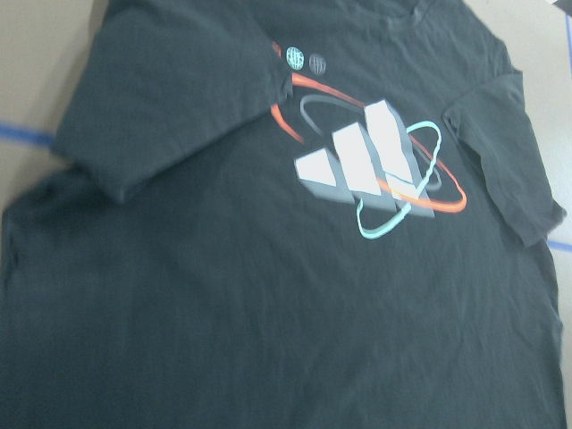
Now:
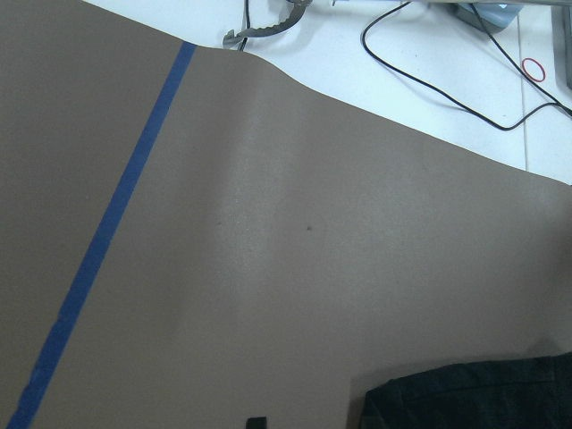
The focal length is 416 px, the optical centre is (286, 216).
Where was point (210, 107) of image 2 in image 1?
out of view
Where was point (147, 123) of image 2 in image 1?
out of view
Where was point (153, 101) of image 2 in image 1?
out of view
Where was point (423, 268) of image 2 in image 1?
out of view
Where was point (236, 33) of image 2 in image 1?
out of view
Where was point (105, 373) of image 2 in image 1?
out of view
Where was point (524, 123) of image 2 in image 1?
out of view
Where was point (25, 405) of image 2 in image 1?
out of view
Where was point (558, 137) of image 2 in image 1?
out of view
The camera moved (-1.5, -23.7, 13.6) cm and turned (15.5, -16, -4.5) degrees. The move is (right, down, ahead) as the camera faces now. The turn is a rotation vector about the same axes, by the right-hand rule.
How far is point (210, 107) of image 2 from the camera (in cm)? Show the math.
Match in image 1: out of view, so can't triangulate
Depth by eye ≈ 29.6 cm
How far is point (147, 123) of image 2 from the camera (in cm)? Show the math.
Match in image 1: out of view, so can't triangulate
Depth by eye ≈ 27.7 cm
